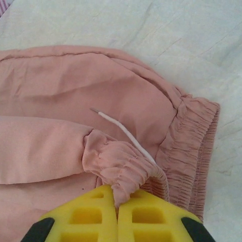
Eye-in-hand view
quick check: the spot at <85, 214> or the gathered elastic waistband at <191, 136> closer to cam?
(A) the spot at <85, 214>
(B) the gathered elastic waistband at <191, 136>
A
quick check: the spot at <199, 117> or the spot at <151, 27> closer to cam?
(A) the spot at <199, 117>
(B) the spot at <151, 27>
A
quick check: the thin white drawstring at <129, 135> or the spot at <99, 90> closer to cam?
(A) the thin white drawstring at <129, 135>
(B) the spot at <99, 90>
A
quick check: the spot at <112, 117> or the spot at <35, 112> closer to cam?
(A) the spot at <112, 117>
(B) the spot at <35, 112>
A
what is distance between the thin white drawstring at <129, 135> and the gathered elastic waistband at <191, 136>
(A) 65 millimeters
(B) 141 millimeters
A
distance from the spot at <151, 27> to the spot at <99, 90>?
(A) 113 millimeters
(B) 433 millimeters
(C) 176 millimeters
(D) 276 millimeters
A
